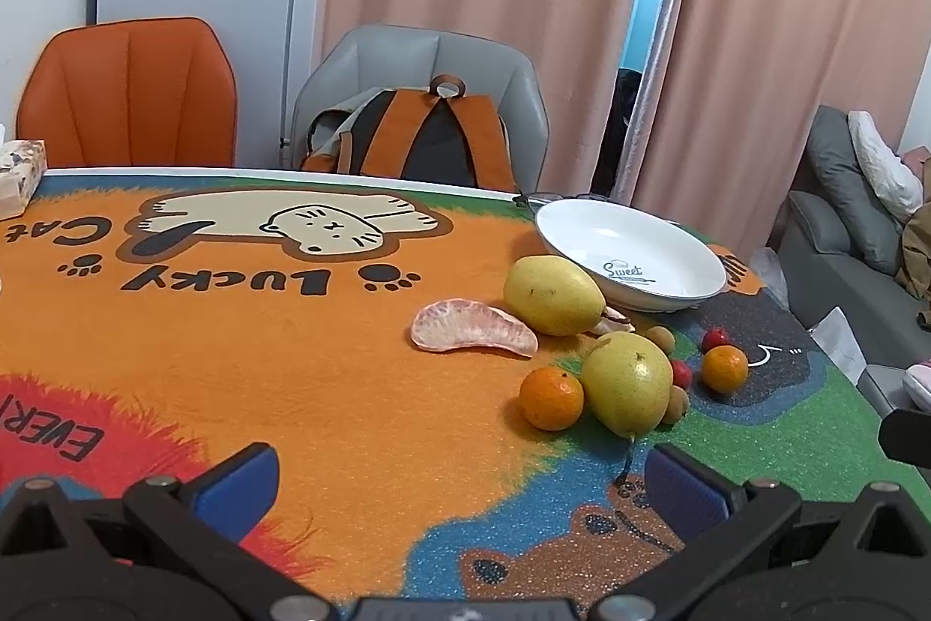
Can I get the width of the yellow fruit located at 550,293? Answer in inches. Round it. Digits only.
3
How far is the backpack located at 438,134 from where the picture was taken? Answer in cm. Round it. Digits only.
92
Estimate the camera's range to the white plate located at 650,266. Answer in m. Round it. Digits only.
0.58
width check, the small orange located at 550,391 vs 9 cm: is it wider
no
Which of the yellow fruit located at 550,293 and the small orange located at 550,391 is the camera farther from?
yellow fruit
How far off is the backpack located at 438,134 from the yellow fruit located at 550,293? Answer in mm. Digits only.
587
